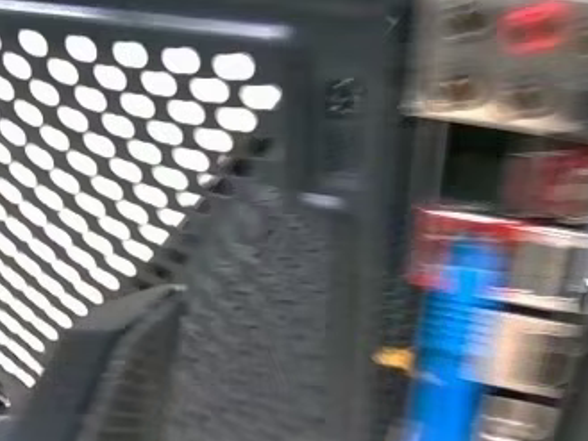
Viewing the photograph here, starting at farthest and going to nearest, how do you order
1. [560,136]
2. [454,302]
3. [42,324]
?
[42,324]
[454,302]
[560,136]

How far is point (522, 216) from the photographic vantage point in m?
0.133

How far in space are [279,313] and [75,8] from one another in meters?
0.076

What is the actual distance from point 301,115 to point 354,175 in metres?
0.016

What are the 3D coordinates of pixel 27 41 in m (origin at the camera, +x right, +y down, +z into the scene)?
(-0.051, -0.034, 0.138)

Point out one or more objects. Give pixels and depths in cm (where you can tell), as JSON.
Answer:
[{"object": "blue ethernet cable", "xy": [447, 404]}, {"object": "port", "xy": [495, 252], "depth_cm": 13.8}]

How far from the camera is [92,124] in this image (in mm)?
145

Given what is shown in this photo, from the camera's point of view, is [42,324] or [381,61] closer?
[381,61]

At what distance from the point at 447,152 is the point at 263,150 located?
0.035 metres

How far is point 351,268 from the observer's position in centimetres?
14.8

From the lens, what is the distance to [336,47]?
0.406 feet

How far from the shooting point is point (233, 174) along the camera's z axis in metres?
0.142

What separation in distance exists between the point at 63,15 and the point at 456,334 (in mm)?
102

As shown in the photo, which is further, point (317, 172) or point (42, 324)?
point (42, 324)

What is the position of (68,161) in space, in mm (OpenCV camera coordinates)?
(-48, -12, 152)

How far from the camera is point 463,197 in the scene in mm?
134

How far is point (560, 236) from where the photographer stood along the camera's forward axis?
0.434 feet

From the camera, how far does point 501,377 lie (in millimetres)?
155
